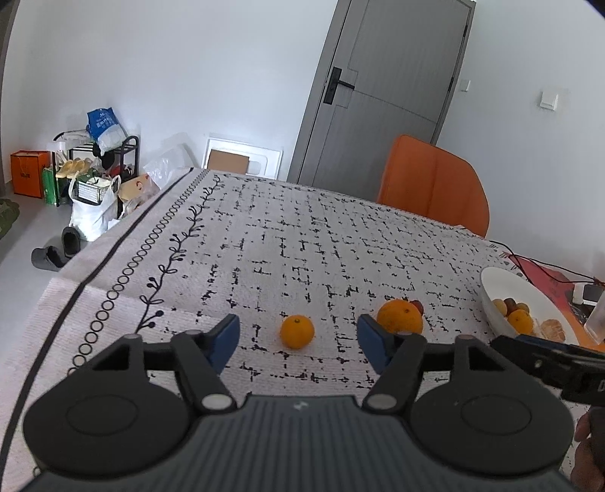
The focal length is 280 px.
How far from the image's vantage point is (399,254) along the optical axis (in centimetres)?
37.5

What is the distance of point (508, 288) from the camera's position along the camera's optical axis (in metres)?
0.341

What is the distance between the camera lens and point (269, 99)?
145.0 centimetres

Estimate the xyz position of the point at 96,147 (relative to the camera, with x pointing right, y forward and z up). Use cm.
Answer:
(-123.6, 128.5, 64.2)

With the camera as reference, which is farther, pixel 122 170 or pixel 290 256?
pixel 122 170

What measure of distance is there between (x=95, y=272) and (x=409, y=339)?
0.800 feet

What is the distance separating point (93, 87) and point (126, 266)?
189.7 centimetres

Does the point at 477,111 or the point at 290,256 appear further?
the point at 477,111

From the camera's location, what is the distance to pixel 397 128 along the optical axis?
61.94 inches

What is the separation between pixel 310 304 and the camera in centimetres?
24.7

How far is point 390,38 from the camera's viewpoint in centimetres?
125.3

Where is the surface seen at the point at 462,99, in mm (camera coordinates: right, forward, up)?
(1003, 1340, 951)

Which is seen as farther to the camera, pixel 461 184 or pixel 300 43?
pixel 300 43

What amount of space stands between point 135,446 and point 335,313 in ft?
0.714

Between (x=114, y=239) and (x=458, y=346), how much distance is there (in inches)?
11.78

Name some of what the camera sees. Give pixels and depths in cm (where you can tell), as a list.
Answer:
- red fruit (417,305)
- orange chair (435,186): 82.3 cm
- red mat (546,284)
- rack (94,167): 134.3 cm

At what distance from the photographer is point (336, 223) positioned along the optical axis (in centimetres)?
40.7

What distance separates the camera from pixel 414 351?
84mm
